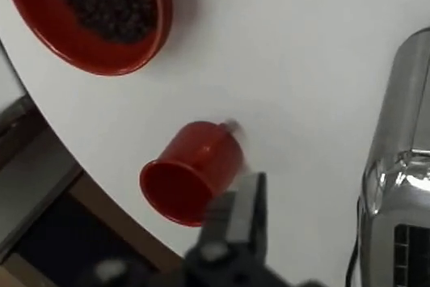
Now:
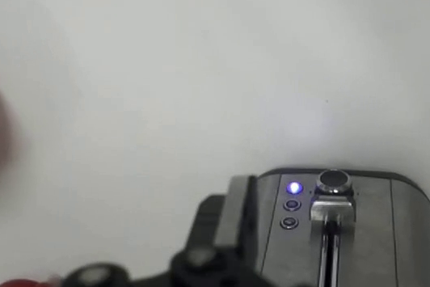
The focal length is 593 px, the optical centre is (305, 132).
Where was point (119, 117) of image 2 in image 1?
out of view
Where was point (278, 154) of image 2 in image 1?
out of view
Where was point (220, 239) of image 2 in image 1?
on the gripper
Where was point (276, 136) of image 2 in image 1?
out of view
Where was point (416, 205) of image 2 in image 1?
out of view
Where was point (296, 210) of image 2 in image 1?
out of view
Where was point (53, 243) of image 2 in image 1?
[231, 91]
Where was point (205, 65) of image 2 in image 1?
out of view
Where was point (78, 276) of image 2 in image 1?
on the gripper
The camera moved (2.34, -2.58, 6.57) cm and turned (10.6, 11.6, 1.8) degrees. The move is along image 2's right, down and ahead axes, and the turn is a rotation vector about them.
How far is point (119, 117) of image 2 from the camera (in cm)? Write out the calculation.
Match in image 1: out of view, so can't triangulate
Estimated depth ≈ 47.3 cm
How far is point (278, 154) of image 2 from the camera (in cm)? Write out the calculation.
Match in image 1: out of view, so can't triangulate
Estimated depth ≈ 47.0 cm
